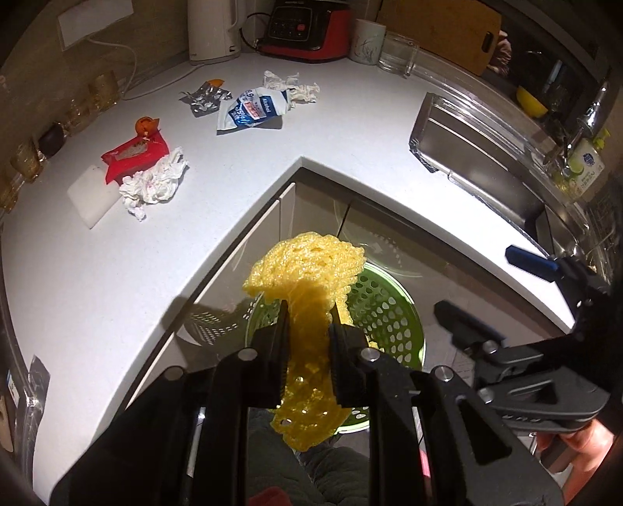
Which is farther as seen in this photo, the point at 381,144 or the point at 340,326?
the point at 381,144

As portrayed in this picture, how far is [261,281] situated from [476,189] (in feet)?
2.405

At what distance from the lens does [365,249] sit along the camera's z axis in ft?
1.188

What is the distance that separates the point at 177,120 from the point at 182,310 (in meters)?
0.293

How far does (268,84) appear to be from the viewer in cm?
30.4

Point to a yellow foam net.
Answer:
[307, 272]

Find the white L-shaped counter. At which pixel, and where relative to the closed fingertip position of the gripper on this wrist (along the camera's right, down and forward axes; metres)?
[194, 218], offset (-0.106, -0.068, 0.079)

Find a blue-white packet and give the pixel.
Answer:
(253,109)

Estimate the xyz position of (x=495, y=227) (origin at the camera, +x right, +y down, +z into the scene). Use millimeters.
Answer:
(253, -34, 248)

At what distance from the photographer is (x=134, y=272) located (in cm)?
17.7

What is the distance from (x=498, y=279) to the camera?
23.8 cm

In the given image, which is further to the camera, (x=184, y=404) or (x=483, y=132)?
(x=483, y=132)

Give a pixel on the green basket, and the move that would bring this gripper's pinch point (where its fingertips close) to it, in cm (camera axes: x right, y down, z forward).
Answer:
(393, 311), offset (15.0, 6.5, 25.9)

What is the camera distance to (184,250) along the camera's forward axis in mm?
193

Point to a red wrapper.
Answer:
(134, 155)

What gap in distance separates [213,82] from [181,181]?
0.919 feet

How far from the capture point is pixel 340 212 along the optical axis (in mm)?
324

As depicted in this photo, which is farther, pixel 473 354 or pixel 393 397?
pixel 473 354

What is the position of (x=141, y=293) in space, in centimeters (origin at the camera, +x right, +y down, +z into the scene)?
(-14.2, 3.4, 16.9)

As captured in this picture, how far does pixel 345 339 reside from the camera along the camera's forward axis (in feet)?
0.282

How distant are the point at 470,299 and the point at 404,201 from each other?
201 mm

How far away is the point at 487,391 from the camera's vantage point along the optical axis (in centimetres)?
7.0
